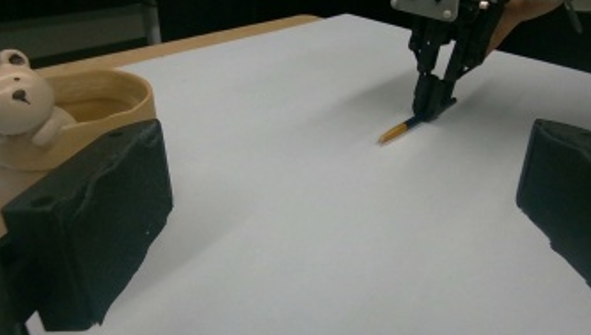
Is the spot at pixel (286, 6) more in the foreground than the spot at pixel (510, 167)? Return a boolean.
False

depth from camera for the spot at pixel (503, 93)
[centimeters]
44.7 cm.

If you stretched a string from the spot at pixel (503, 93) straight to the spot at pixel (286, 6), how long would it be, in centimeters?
121.5 cm.

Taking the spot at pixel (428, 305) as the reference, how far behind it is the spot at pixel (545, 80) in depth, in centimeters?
29.8 cm.

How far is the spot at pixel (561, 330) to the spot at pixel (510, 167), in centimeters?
15.3 cm.

